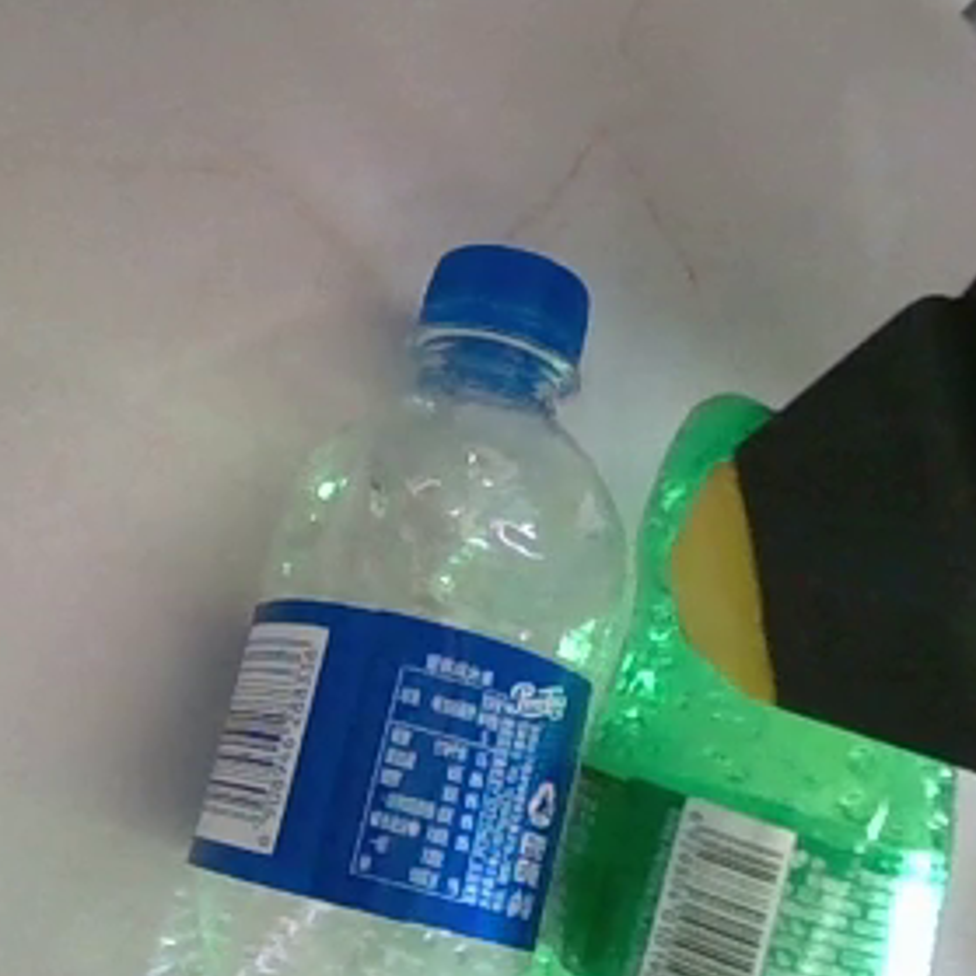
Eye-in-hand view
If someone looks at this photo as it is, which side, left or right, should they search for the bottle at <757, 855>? right
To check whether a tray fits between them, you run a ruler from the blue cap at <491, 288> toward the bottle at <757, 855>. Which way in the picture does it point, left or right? right
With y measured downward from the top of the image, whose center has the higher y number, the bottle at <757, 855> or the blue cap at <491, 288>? the bottle
